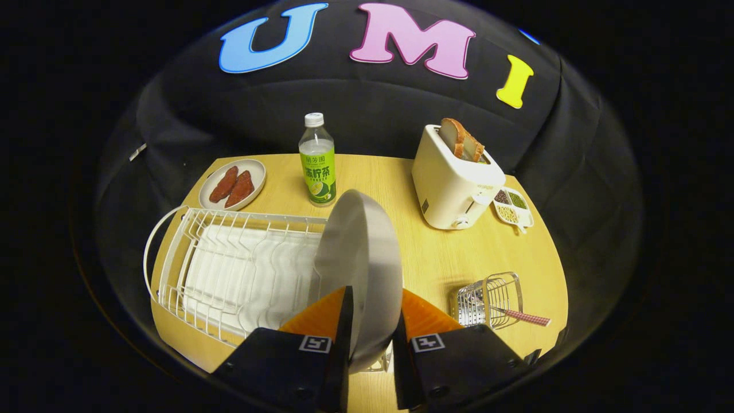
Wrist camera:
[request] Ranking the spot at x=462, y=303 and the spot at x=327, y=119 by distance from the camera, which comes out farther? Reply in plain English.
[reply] My answer is the spot at x=327, y=119.
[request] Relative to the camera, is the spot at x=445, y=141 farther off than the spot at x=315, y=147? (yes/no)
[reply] yes
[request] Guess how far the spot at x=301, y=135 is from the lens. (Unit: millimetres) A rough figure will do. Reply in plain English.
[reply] Close to 494 millimetres.
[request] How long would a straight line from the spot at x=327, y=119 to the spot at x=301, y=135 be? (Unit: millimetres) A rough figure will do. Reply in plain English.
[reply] Around 97 millimetres, point to point.
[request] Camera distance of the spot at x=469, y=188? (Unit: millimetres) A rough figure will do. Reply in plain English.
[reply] It's roughly 262 millimetres from the lens.
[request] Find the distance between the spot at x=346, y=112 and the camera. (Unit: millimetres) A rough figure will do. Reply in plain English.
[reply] Around 459 millimetres.
